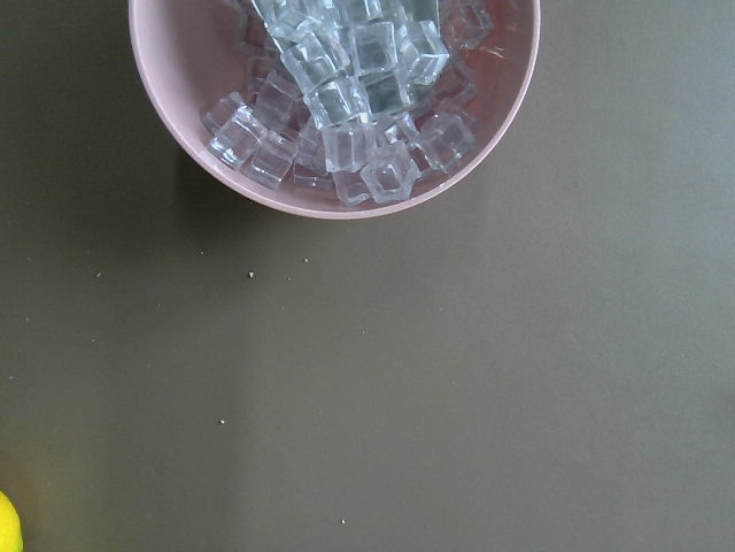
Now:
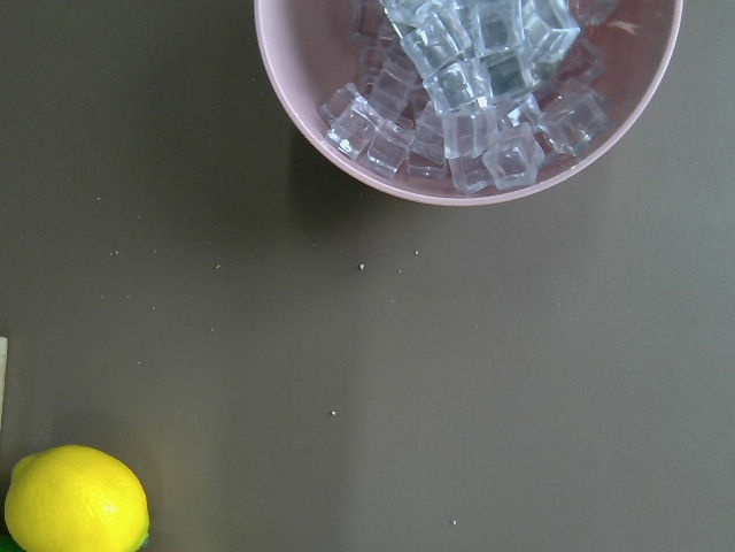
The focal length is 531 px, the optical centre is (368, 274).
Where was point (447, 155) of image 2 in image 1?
[329, 169]
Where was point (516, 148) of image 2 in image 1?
[390, 165]
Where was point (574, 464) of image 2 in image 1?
[455, 459]
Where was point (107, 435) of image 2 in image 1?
out of view
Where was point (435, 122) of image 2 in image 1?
[317, 136]
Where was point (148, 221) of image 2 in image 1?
[20, 226]
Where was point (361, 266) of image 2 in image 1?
[250, 274]
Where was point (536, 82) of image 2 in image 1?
[412, 102]
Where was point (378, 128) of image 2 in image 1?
[260, 139]
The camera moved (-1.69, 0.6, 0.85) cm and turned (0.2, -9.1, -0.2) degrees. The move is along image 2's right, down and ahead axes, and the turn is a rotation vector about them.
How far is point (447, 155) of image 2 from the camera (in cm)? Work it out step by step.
Match in image 1: (329, 169)
Lens distortion: small
With the camera's turn undone = (329, 169) rotated by (-0.2, 9.1, 0.2) degrees = (414, 171)
Shift in x = 414 − 447 = -33 px
Pixels from centre = 414 − 368 = 46 px
Depth = (focal length × move right − pixels from centre × move ahead) / shift = (531 × (-1.69) − 46 × 0.85) / (-33) = (-897.39 − 39.1) / (-33) = -936.49 / (-33) = 28.4 cm
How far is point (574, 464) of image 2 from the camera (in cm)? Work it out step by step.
Match in image 1: (455, 459)
Lens distortion: small
With the camera's turn undone = (455, 459) rotated by (-0.2, 9.1, 0.2) degrees = (544, 469)
Shift in x = 544 − 574 = -30 px
Pixels from centre = 544 − 368 = 176 px
Depth = (focal length × move right − pixels from centre × move ahead) / shift = (531 × (-1.69) − 176 × 0.85) / (-30) = (-897.39 − 149.6) / (-30) = -1046.99 / (-30) = 34.9 cm
